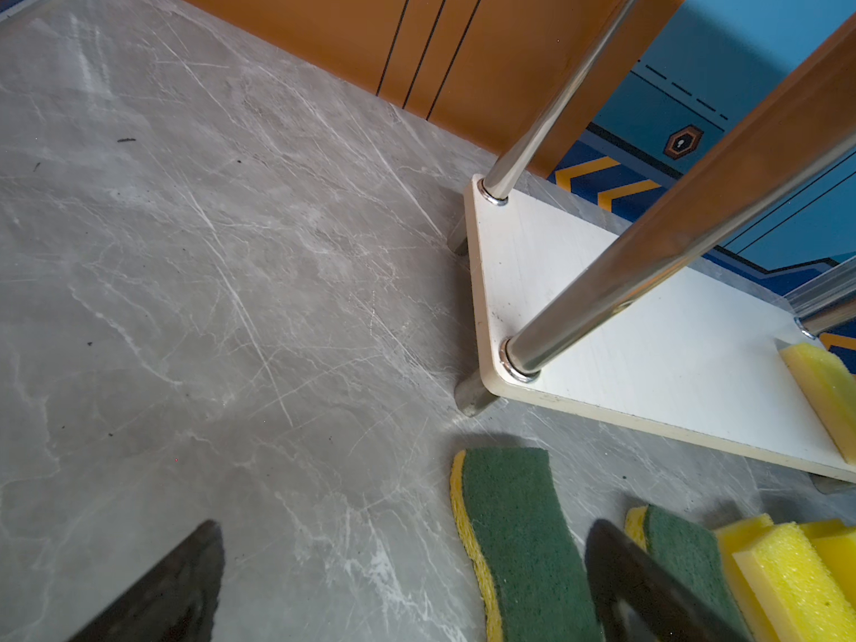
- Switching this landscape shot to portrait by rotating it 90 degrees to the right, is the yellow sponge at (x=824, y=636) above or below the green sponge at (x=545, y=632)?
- below
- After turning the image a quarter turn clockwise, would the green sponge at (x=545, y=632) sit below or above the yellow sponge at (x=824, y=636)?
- above
